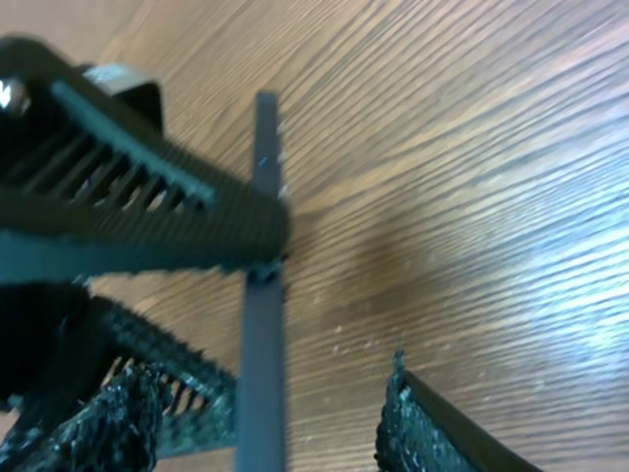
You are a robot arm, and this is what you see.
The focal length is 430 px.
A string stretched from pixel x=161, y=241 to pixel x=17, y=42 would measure two inches.
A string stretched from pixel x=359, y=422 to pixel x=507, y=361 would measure three inches.
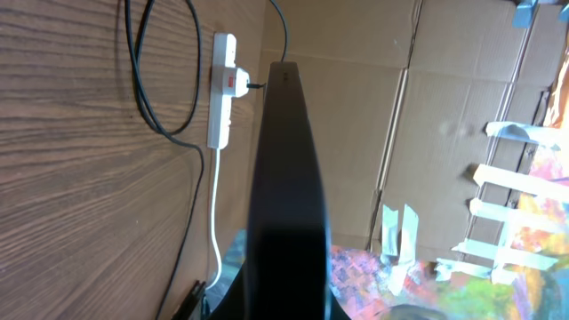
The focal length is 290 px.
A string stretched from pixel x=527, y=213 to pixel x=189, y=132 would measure forty-one inches.
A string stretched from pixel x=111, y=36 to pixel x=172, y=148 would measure seven inches.
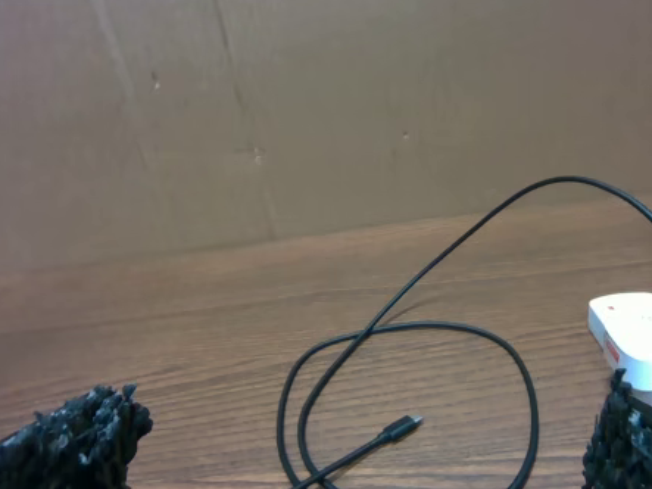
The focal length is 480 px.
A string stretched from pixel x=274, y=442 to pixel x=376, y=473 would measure three inches.
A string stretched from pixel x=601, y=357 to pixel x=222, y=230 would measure nineteen inches.
